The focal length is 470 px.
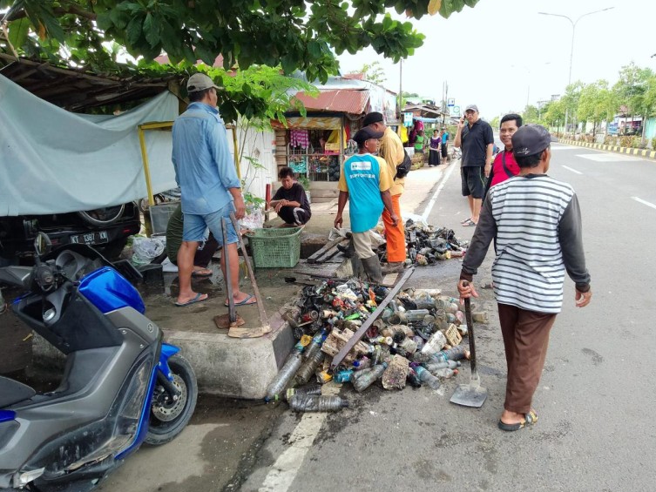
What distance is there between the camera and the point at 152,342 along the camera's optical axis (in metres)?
2.70

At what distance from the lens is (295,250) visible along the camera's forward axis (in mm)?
5604

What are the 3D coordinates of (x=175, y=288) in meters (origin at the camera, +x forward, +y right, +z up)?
(5.06, -1.65, -0.46)

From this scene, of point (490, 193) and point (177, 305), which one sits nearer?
point (490, 193)

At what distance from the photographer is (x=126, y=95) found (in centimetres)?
573

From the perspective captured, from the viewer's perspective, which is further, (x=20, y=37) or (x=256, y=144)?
(x=256, y=144)

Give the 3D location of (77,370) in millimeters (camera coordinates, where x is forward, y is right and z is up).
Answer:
(2452, -1321, -656)

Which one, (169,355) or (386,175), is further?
(386,175)

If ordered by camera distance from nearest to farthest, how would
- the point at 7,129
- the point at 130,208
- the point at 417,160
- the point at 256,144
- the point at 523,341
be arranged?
the point at 523,341 < the point at 7,129 < the point at 130,208 < the point at 256,144 < the point at 417,160

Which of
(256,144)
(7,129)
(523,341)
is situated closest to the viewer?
(523,341)

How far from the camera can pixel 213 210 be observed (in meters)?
4.00

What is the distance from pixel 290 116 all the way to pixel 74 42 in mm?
7573

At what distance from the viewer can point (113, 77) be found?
16.3 feet

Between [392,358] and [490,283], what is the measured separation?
2.48 meters

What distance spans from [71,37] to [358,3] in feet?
10.5

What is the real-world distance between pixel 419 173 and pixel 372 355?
17.2 metres

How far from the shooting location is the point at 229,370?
3428 millimetres

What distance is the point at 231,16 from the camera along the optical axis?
12.3 feet

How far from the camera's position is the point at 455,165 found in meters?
24.0

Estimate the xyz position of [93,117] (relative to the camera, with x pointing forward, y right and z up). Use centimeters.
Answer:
(547, -275, 150)

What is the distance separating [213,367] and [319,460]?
112 cm

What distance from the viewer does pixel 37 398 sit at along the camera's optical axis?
7.49 ft

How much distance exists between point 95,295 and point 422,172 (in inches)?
753
